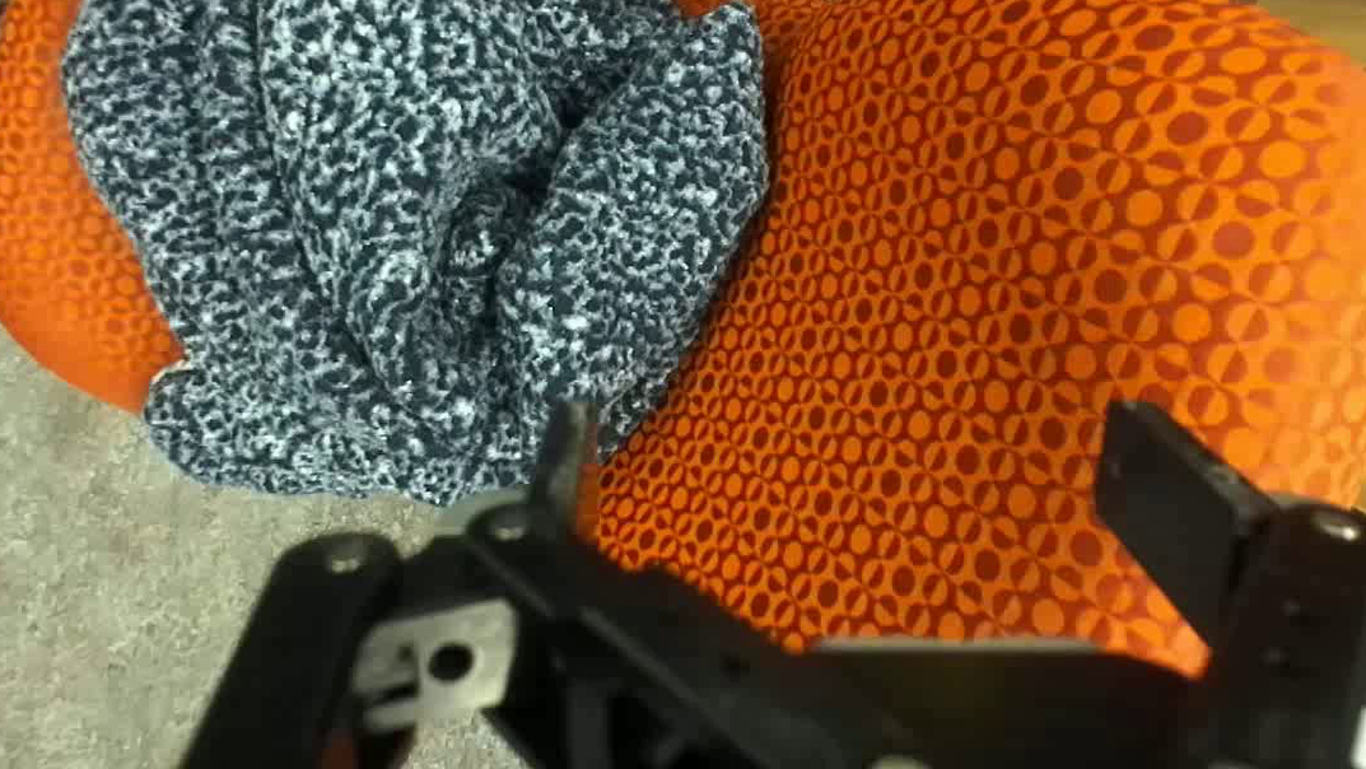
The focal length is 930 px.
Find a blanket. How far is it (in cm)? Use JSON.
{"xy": [418, 124], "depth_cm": 44.4}
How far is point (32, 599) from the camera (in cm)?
119.9
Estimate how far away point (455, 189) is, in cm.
45.6
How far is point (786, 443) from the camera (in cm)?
48.2
